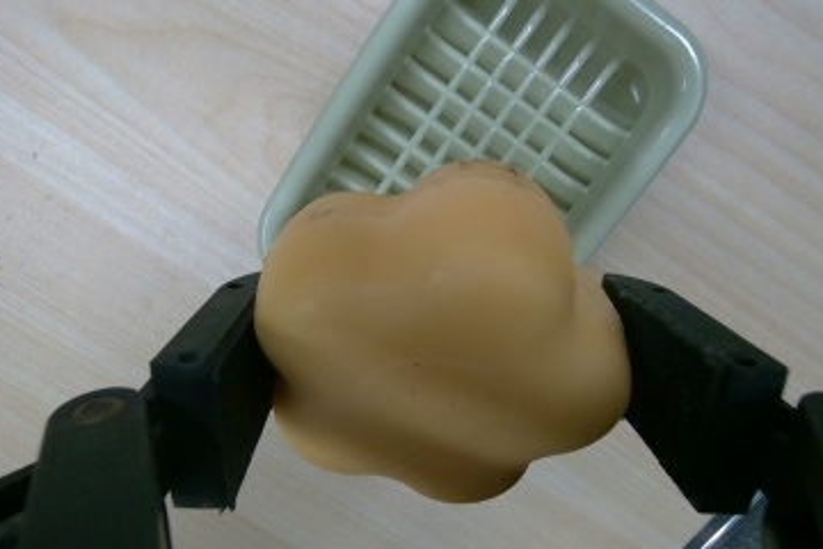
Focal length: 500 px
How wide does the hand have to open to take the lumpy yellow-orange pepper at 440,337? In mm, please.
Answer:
57 mm
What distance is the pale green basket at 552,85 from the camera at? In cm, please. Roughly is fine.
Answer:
15 cm
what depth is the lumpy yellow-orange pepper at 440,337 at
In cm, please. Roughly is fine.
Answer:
7 cm
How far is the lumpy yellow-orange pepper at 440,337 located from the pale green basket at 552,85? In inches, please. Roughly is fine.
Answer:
4 in
